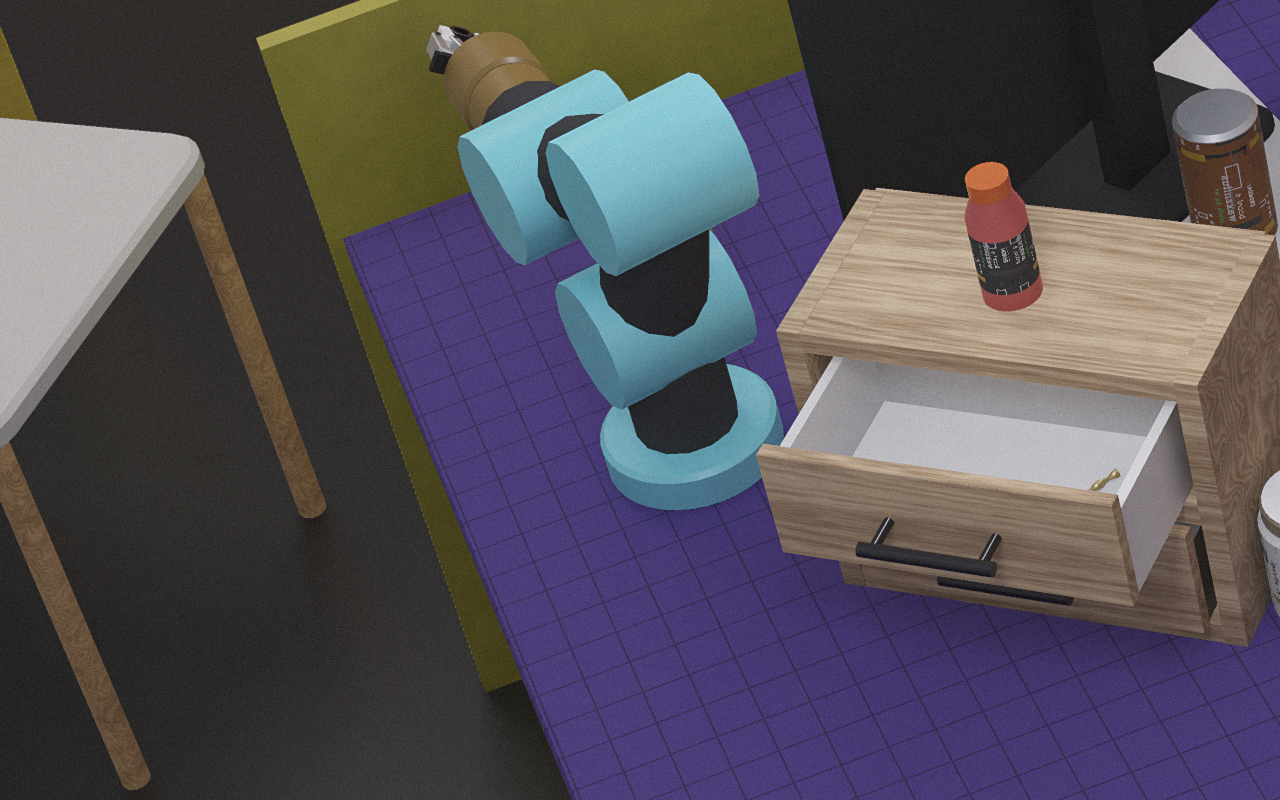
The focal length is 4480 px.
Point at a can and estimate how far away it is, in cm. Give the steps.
Pixel: (1224, 161)
Endpoints: (1181, 172), (1265, 157)
Span in pixels = √((1265 − 1181)² + (172 − 157)²) = 85 px
True span ≈ 6.5 cm
Distance from the camera = focal length × true span / span in pixels = 4480 × 6.5 / 85 = 342.6 cm
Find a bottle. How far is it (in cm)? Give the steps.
Pixel: (1001, 240)
Endpoints: (970, 243), (1030, 229)
Span in pixels = √((1030 − 970)² + (243 − 229)²) = 62 px
True span ≈ 4.2 cm
Distance from the camera = focal length × true span / span in pixels = 4480 × 4.2 / 62 = 303.5 cm
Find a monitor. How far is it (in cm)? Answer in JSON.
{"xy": [1003, 97], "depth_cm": 344.6}
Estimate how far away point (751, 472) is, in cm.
340.4
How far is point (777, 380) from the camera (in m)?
3.504
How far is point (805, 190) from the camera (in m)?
3.678
